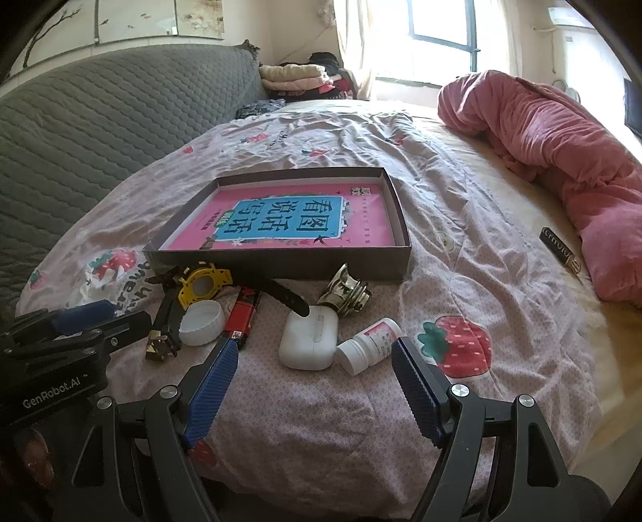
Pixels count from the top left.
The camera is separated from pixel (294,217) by 323 millimeters.
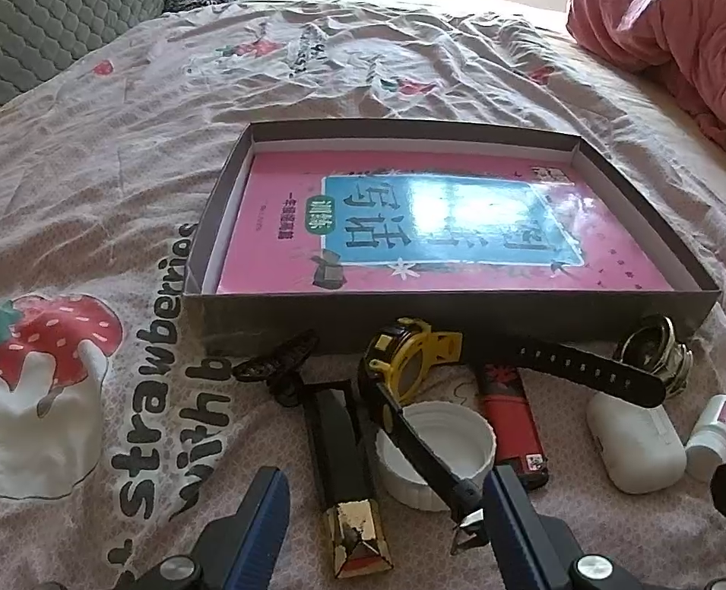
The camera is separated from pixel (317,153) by 386 millimeters.
